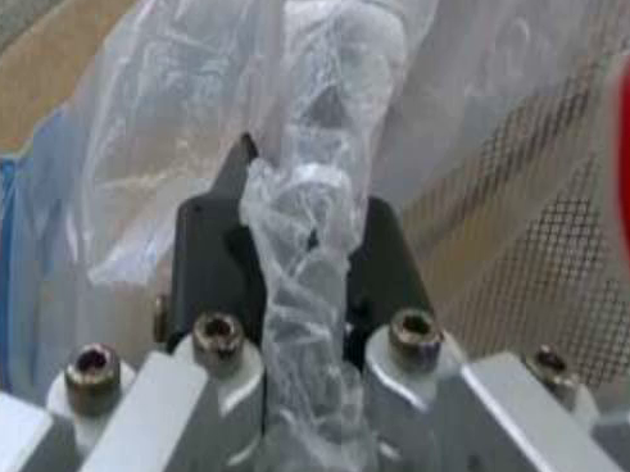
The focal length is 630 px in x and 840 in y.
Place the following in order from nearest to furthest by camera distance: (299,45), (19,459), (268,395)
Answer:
(19,459)
(268,395)
(299,45)

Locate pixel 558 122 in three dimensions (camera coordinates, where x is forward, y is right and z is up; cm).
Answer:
(20.5, 7.4, 2.7)

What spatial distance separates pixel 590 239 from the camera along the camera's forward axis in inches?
8.73

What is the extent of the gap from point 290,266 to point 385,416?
0.078ft

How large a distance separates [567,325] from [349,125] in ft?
0.479

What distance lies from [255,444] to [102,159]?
0.075 m

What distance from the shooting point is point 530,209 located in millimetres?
220

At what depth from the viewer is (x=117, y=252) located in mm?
144

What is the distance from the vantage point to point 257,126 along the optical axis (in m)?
0.133

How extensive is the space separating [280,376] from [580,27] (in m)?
0.128

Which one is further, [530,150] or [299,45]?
[530,150]

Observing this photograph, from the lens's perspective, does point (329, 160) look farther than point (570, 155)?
No

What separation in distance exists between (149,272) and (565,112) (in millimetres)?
135

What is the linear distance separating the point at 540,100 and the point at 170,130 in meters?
0.115

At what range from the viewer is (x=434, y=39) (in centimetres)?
15.3

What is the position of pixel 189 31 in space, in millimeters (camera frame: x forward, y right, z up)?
(144, -30, 37)

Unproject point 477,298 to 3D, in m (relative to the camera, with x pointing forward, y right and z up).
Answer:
(0.233, 0.056, -0.016)

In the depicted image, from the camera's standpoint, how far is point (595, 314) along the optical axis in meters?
0.230

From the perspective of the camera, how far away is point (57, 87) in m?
0.693

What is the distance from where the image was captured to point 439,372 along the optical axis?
0.335ft

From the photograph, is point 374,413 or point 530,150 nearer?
point 374,413

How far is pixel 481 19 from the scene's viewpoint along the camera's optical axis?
0.520 feet

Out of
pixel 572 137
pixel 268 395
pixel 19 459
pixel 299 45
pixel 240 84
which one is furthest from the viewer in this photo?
pixel 572 137
